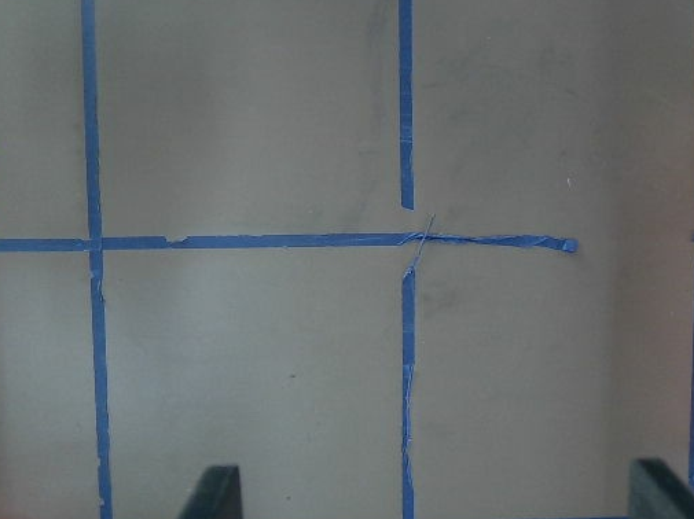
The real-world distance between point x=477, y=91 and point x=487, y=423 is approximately 263 mm.
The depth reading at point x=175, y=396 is 513 mm.
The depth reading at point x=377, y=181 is 493 mm.
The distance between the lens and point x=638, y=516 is 138 mm.
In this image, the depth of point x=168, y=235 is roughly 501 mm.
